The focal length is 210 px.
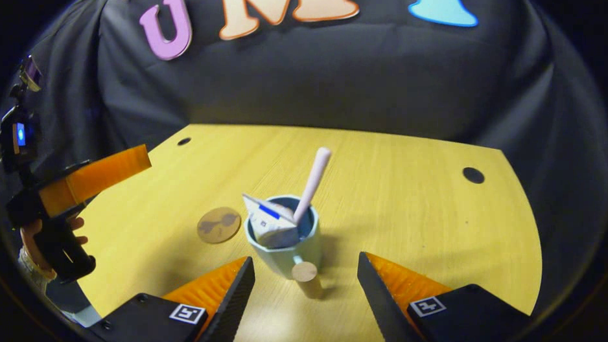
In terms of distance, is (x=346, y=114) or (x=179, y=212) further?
(x=346, y=114)

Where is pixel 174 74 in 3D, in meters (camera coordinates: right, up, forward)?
(-0.436, 0.369, 0.527)

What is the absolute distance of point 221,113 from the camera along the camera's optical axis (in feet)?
2.036

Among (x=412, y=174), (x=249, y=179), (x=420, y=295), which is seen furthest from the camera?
(x=249, y=179)

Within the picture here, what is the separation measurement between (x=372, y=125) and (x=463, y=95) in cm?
26.7

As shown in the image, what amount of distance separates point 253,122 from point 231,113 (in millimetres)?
81

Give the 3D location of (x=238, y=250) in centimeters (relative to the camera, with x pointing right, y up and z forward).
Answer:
(-9.5, -13.2, 27.4)

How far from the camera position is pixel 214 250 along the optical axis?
0.276m

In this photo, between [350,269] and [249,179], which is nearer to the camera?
[350,269]

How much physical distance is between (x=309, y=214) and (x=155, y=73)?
0.772 metres

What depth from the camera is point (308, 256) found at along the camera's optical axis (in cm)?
18.7

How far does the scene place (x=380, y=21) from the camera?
0.315 m

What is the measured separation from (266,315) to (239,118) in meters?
0.601

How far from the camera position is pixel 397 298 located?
0.261 ft

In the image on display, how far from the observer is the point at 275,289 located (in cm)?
21.8

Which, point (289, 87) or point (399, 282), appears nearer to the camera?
point (399, 282)

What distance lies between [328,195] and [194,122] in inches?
24.63

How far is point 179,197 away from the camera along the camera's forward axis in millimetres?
387

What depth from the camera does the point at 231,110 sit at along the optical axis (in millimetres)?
605

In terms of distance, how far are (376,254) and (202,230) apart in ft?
0.903

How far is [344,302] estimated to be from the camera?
19.1 cm

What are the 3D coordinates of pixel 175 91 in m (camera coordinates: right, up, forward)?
(-0.455, 0.319, 0.585)

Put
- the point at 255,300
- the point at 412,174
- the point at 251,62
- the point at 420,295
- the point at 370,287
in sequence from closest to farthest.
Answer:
the point at 420,295
the point at 370,287
the point at 255,300
the point at 412,174
the point at 251,62
